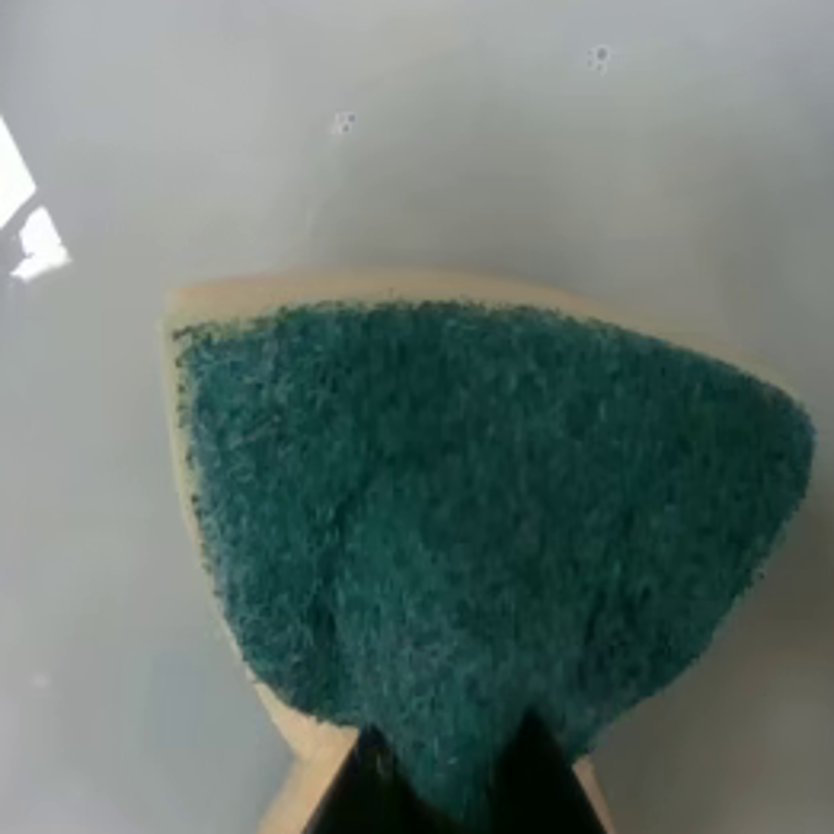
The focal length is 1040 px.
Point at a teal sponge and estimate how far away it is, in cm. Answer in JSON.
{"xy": [500, 480], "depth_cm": 9.3}
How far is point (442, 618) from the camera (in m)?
0.091
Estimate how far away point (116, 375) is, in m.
0.124
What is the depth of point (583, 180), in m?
0.125
